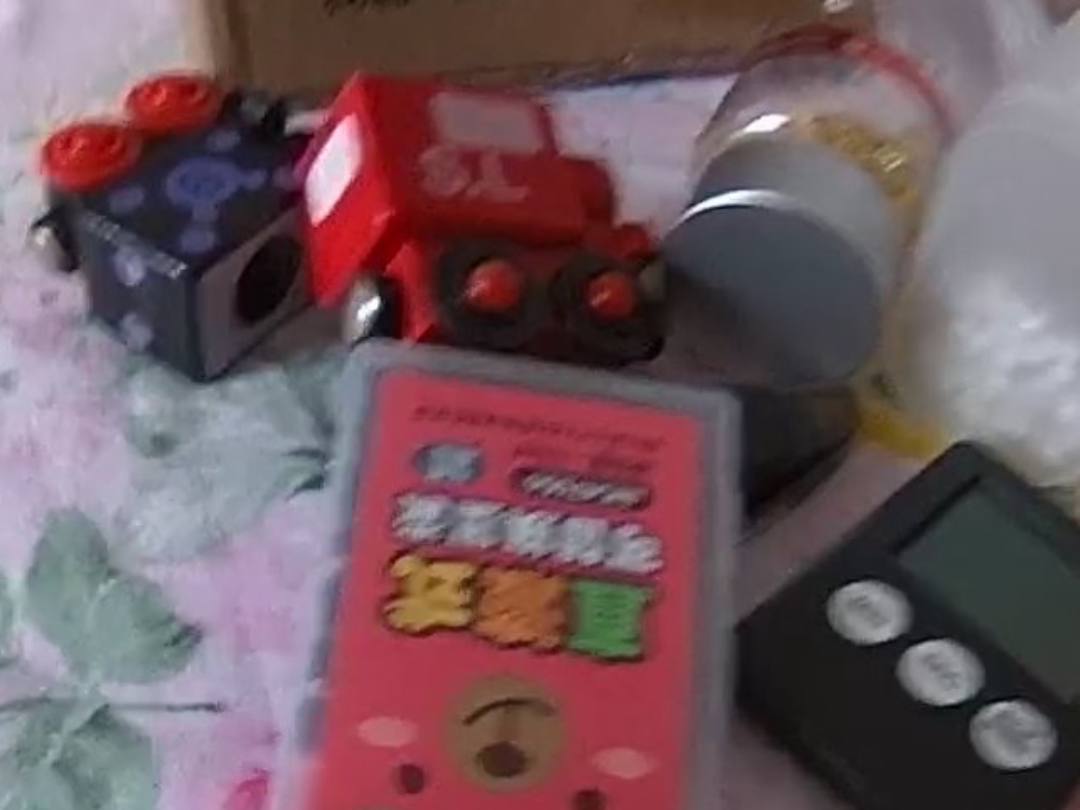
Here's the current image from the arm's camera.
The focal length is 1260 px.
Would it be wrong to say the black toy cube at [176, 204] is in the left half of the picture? No
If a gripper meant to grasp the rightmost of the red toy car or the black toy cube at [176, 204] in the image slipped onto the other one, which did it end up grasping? The black toy cube
